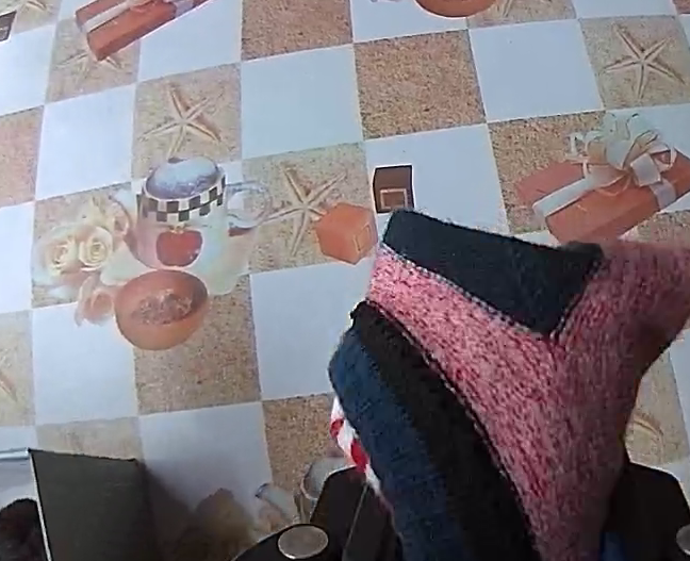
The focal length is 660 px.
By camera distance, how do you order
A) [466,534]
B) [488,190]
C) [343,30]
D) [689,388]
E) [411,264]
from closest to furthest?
[466,534] → [411,264] → [689,388] → [488,190] → [343,30]

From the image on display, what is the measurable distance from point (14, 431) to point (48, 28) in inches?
9.99

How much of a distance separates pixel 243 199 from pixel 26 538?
0.20 metres

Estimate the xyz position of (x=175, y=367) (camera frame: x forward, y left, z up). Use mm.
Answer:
(319, 86, -43)

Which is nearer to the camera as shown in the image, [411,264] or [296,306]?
[411,264]

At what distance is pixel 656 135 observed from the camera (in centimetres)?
31.9

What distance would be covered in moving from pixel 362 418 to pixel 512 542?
2.6cm

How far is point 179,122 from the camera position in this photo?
35.6 centimetres

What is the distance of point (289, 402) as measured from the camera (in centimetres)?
30.7

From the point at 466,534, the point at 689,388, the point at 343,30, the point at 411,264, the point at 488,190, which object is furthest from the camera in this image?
the point at 343,30

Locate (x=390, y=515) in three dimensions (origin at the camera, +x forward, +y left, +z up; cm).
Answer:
(8.5, -0.5, -3.2)

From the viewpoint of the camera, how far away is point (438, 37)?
351 millimetres

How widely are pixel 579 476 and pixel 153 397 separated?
0.27 m

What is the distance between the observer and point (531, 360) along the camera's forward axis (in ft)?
0.26

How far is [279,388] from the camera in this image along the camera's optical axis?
31.0cm

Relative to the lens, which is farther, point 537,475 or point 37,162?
point 37,162

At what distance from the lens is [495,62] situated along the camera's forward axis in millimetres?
342

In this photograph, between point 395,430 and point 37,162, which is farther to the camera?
point 37,162

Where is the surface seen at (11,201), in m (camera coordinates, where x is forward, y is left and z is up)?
(0.358, 0.205, 0.044)

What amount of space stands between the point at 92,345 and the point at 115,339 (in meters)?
0.01

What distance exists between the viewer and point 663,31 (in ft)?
1.10

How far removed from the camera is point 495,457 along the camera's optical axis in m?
0.08

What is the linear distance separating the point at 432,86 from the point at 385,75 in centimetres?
2.7
